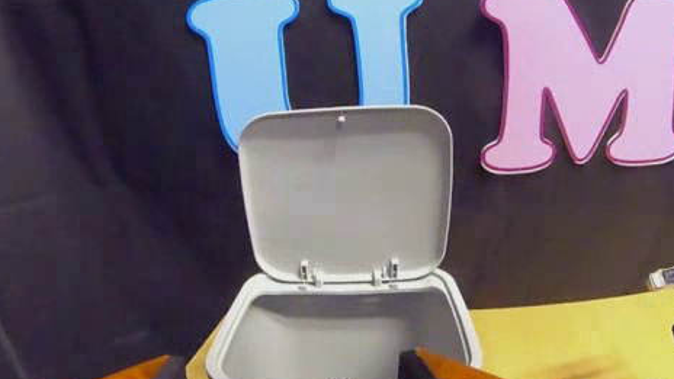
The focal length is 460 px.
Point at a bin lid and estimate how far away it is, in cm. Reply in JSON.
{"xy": [343, 167], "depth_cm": 42.5}
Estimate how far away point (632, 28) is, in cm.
52.7
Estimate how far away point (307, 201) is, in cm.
44.9
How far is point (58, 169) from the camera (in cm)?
77.5
